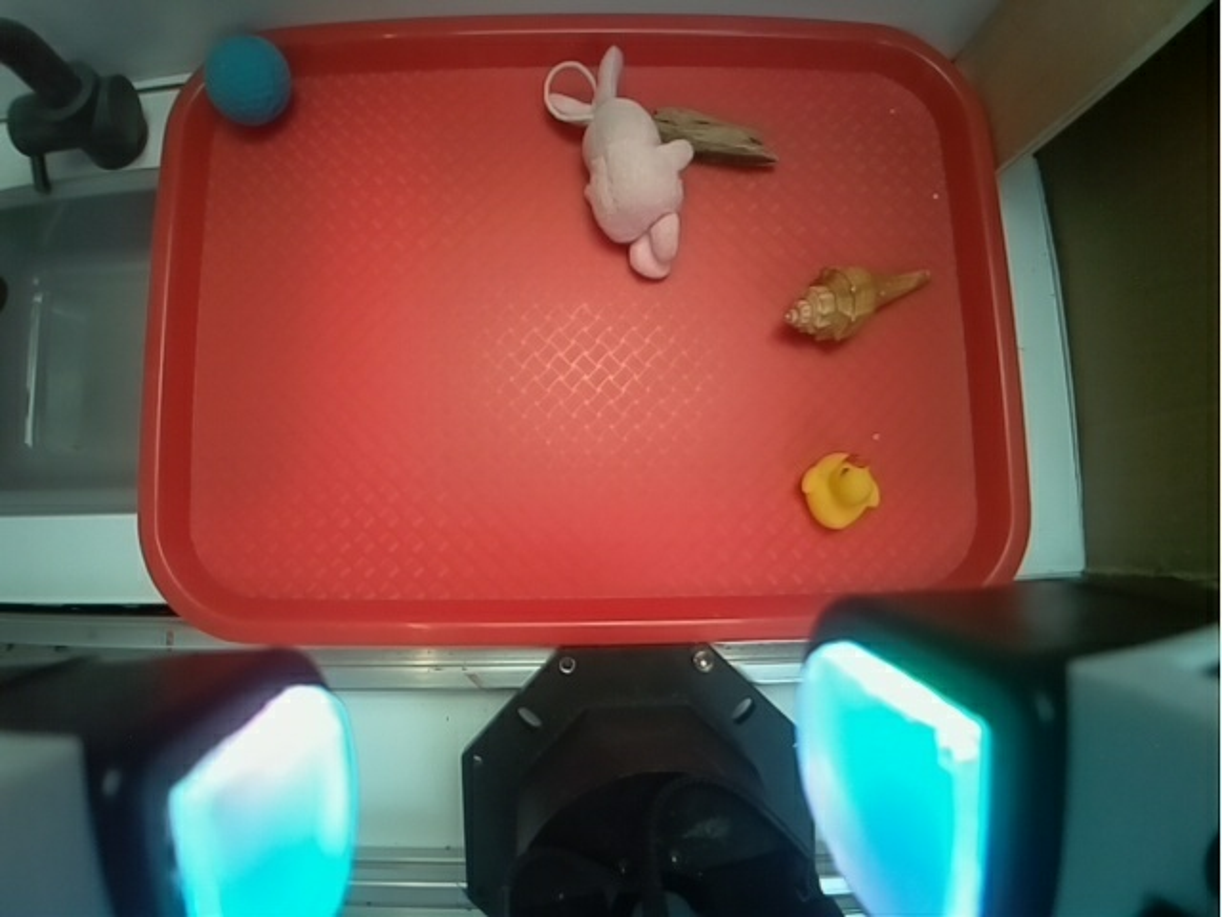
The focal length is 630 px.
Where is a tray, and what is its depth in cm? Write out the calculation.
Pixel: (476, 476)
Edges: (147, 331), (1012, 331)
Size in the image = 1012 - 147 = 865 px
True size ~ 41.4 cm
Distance = focal length * true size / size in the image = 630 * 41.4 / 865 = 30.2 cm
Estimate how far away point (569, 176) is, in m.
0.312
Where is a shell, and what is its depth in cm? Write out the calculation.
Pixel: (842, 302)
Edges: (836, 268), (870, 317)
Size in the image = sqrt((870 - 836)**2 + (317 - 268)**2) = 60 px
True size ~ 2.8 cm
Distance = focal length * true size / size in the image = 630 * 2.8 / 60 = 29.4 cm
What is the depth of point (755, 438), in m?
0.302
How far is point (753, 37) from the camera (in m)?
0.302
